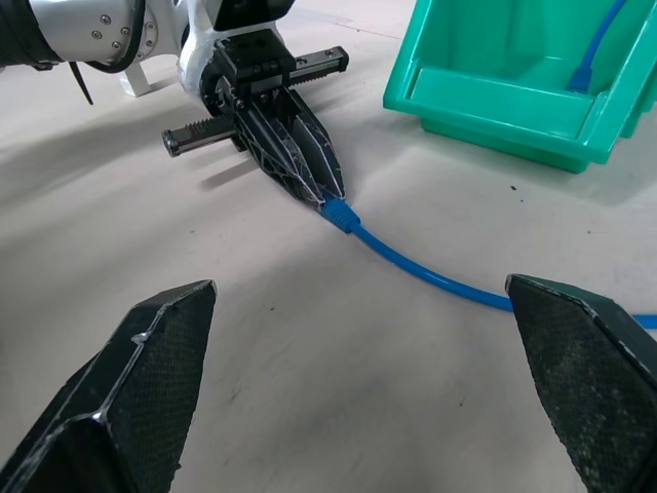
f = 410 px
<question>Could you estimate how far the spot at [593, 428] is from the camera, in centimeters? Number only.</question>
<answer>6.9</answer>
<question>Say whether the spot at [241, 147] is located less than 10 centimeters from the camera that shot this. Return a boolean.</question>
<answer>False</answer>
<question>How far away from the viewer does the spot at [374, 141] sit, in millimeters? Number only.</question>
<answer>235</answer>
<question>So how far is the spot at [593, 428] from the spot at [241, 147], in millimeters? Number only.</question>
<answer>220</answer>
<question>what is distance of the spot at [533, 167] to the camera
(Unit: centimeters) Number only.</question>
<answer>19.7</answer>
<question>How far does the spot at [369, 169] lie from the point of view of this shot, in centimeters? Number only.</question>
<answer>21.5</answer>
